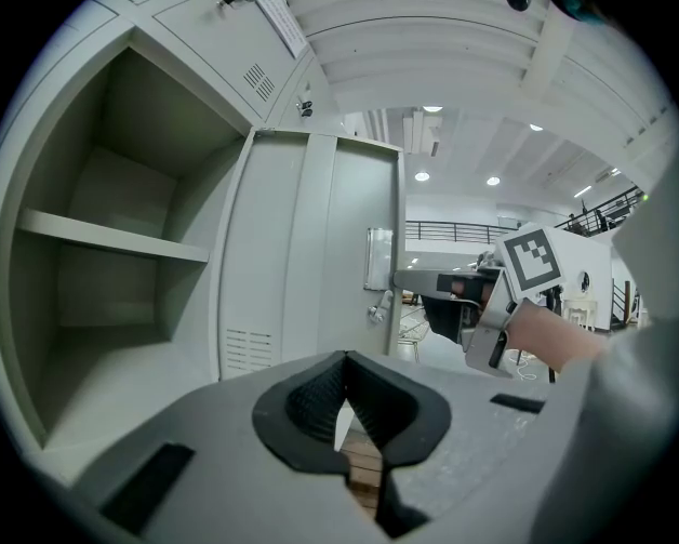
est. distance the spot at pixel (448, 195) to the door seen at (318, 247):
708.0 centimeters.
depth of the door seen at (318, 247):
20.0 centimeters.
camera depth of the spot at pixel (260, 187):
20.3 centimeters.
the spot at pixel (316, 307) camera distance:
19.3 centimeters.
